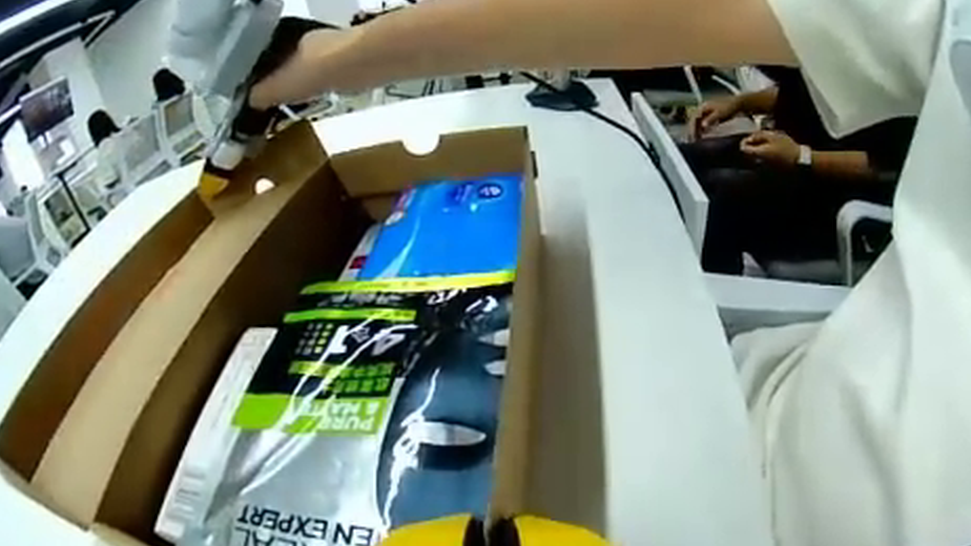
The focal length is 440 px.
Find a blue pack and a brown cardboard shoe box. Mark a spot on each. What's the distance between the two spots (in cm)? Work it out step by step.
Blue pack: pixel (452, 225), depth: about 25.7 cm
Brown cardboard shoe box: pixel (293, 234), depth: about 26.1 cm
Gap across the image: about 10.4 cm
Depth gap = 26.1 - 25.7 = 0.4 cm
Straight-line distance = sqrt(gap across the image^2 + depth gap^2) = sqrt(10.4^2 + 0.4^2) = 10.4 cm
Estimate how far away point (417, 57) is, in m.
0.221
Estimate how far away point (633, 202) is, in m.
0.359
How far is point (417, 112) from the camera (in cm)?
66.5
